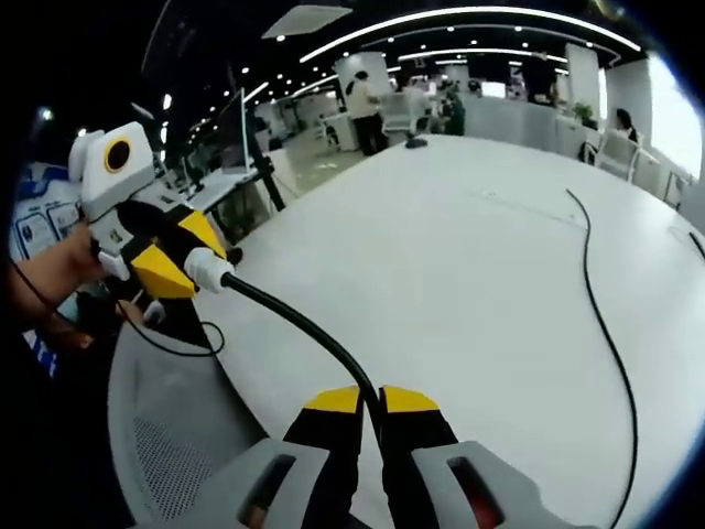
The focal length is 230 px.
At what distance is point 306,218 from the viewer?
22.07 inches

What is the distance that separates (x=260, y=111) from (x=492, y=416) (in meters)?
6.17

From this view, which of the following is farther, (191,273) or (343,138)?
(343,138)

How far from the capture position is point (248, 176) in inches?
20.63

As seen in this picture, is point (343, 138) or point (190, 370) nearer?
point (190, 370)

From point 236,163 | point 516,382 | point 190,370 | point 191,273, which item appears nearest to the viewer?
point 191,273

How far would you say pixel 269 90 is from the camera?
3971 mm

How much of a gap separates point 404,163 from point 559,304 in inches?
25.39

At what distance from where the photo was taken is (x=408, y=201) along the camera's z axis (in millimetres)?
506

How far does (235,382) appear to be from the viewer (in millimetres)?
264

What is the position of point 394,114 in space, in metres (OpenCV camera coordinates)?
(0.424, -2.090, 2.521)

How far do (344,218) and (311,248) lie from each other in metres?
0.11

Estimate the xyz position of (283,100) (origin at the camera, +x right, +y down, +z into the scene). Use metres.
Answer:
(-1.882, -4.120, 4.204)

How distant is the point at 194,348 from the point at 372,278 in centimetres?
32.0

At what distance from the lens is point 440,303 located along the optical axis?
28.8 centimetres

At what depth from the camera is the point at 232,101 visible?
1.464 ft

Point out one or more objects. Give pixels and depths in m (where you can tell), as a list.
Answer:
- gland (207,268): 0.101 m
- cable (299,322)

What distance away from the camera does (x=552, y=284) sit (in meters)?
0.25
